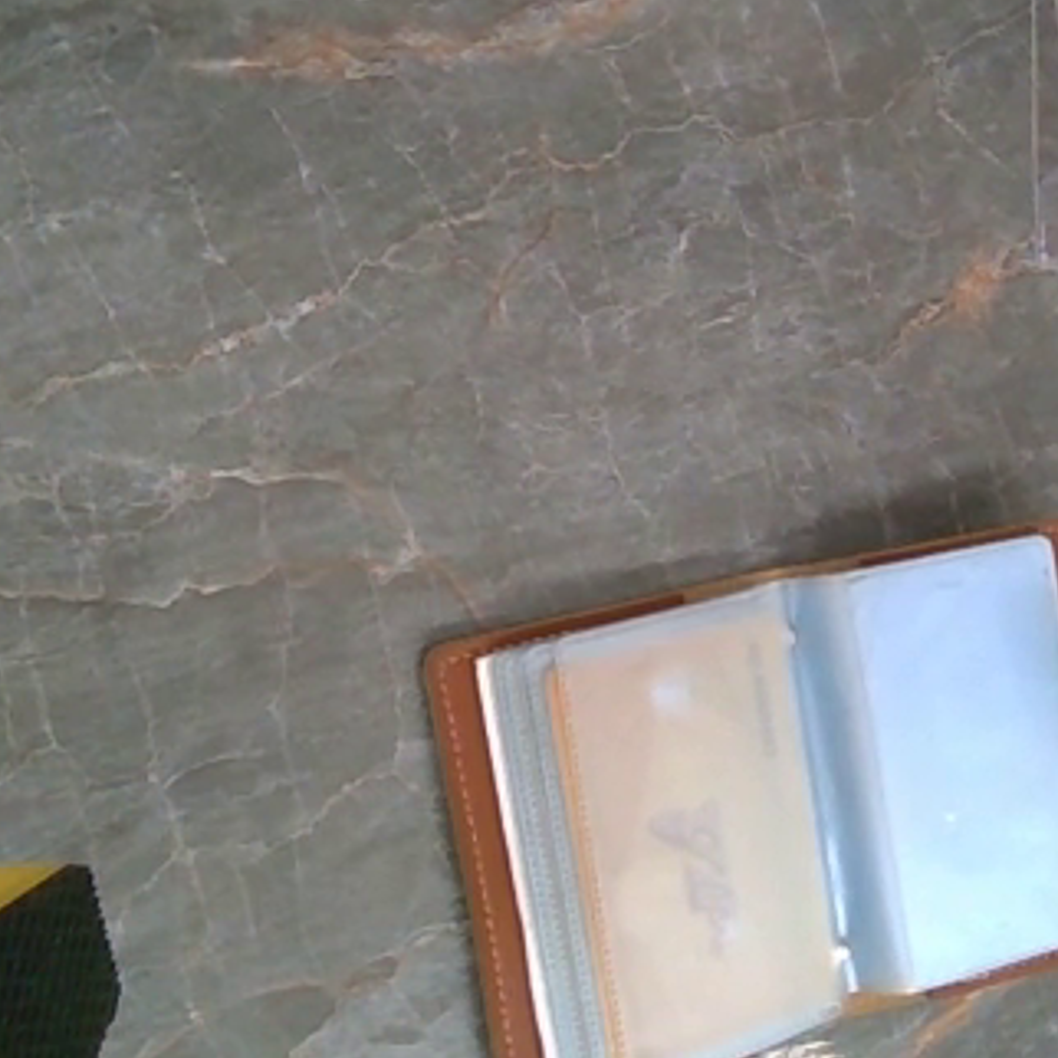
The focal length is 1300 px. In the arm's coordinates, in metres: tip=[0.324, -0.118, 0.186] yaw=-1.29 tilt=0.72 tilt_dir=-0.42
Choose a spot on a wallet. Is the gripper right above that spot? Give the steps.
Wallet: at (987, 760)
Where the gripper would land: (295, 696)
Error right in the image ~ 0.149 m
Error up in the image ~ -0.022 m
Image right, in the arm's axes = (cos(yaw), sin(yaw)) = (cos(-1.29), sin(-1.29)) = (0.277, -0.961)
Image up, in the arm's axes = (-sin(yaw), cos(yaw)) = (0.961, 0.277)
Move = error right * image right + error up * image up = 0.149 * (0.277, -0.961) + (-0.022) * (0.961, 0.277) = (0.020, -0.149) m
Target = tip + move = (0.324, -0.118) + (0.020, -0.149) = (0.344, -0.267) m
Distance to move = sqrt(0.020**2 + (-0.149)**2) = 0.150 m
Lined up (within 0.02 m)? 0.150 >= 0.02, so no
